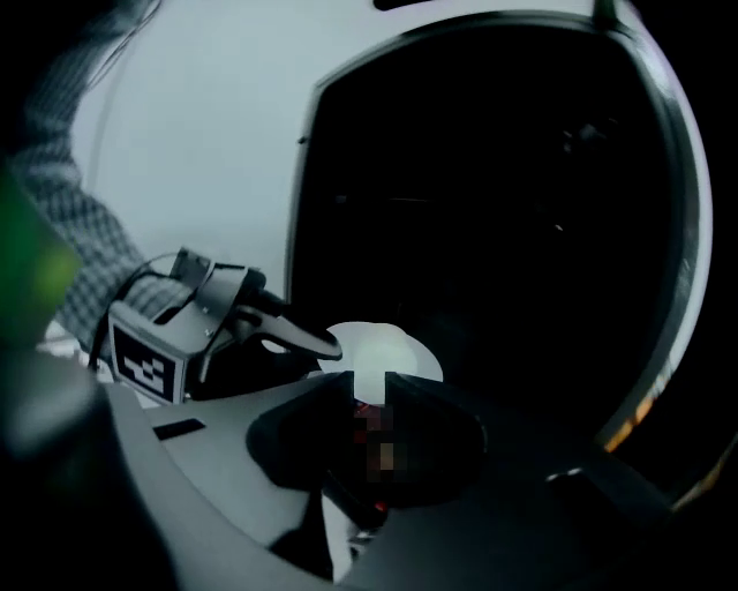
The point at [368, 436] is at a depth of 0.412 m.
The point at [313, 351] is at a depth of 0.134 m.
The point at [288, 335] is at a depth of 0.129 m.
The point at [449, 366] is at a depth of 0.375 m.
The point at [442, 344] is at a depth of 0.383 m.
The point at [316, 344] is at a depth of 0.137 m.
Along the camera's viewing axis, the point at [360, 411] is 0.473 m out.
